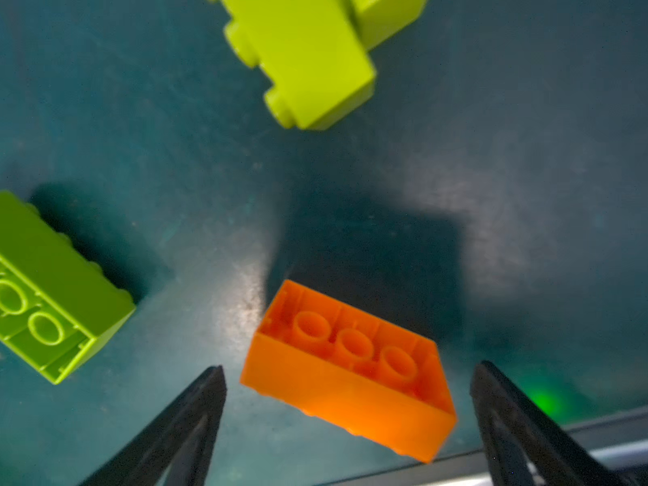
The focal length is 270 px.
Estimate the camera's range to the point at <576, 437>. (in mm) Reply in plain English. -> Measured from the camera, the point at <576, 437> is 115 millimeters away.
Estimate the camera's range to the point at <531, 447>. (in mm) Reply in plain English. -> Measured from the camera, the point at <531, 447> is 67 millimeters away.
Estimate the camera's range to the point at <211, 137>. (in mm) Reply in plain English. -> Measured from the camera, the point at <211, 137> is 97 millimeters away.
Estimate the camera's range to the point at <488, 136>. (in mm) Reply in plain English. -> Measured from the camera, the point at <488, 136> is 84 millimeters away.
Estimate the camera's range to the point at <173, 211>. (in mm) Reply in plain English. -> Measured from the camera, the point at <173, 211> is 109 millimeters away.
